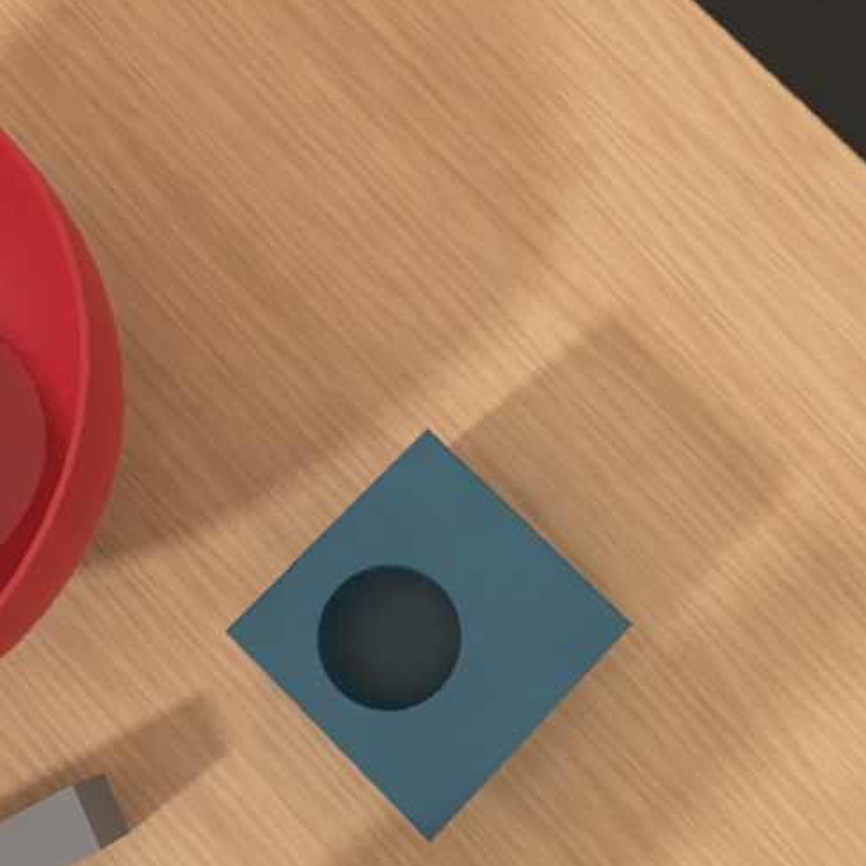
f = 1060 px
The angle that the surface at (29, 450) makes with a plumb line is 90°.
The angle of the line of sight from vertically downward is 11°.
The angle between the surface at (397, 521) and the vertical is 90°.
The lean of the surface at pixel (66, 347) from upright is 42°.
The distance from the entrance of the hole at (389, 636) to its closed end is 3 cm.
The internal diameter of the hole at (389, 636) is 3 cm.
